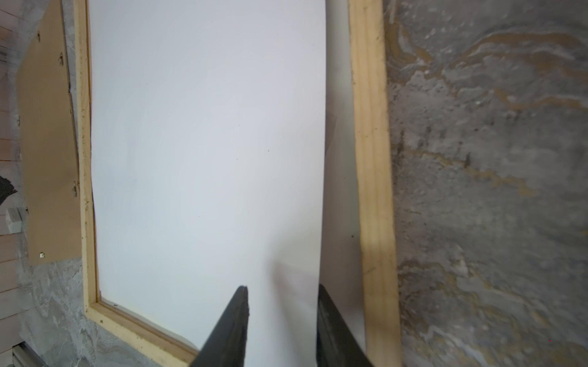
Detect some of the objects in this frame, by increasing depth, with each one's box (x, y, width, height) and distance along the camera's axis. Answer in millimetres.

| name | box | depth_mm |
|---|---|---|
| wooden frame | [74, 0, 327, 367] | 93 |
| white paper sheet | [89, 0, 237, 367] | 138 |
| brown fiberboard panel | [17, 0, 64, 265] | 365 |

